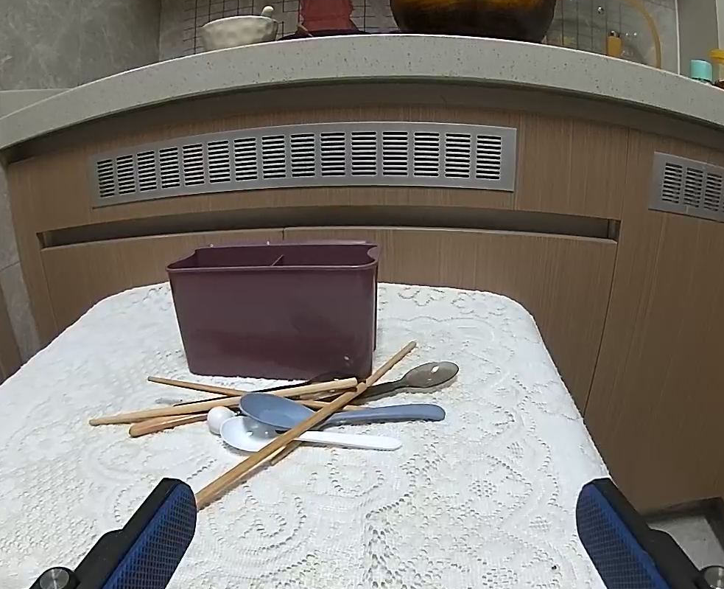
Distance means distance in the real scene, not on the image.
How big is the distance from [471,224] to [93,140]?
1.803ft

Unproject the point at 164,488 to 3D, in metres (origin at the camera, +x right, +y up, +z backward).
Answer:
(-0.049, -0.046, -0.096)

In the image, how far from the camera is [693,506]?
0.69 metres

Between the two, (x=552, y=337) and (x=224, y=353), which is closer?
(x=224, y=353)

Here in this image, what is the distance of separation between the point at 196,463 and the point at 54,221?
548 mm

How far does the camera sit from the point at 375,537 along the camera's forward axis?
0.23 metres

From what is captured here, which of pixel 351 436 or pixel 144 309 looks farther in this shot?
pixel 144 309

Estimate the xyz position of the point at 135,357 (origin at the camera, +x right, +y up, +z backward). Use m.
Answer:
(-0.247, -0.062, -0.447)

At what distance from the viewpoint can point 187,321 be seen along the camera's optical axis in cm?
39.1

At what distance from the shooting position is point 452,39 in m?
0.46

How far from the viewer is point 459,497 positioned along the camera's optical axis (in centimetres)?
25.9

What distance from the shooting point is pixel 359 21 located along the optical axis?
965 millimetres

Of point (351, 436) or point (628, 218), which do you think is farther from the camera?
point (628, 218)

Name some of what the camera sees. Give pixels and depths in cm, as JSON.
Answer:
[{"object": "blue-grey spoon", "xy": [282, 411], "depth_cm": 32.4}, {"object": "dark purple divided utensil holder", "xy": [275, 312], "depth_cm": 38.1}, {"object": "metal spoon", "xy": [419, 379], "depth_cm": 37.9}]

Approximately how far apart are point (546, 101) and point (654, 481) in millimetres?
674

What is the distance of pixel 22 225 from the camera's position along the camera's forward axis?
0.61 metres

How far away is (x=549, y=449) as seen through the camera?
0.968 feet

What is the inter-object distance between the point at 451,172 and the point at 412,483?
38.1cm
